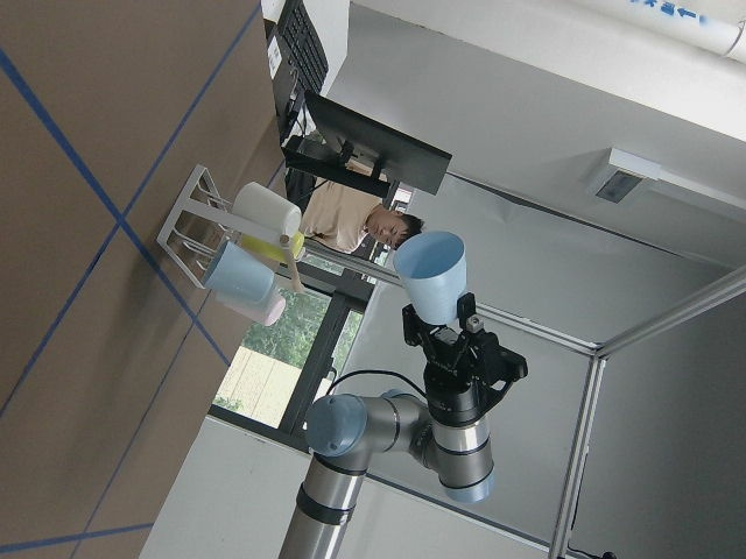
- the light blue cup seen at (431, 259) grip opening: 81 mm
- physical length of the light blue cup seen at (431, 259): 120 mm
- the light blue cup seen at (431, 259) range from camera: 701 mm
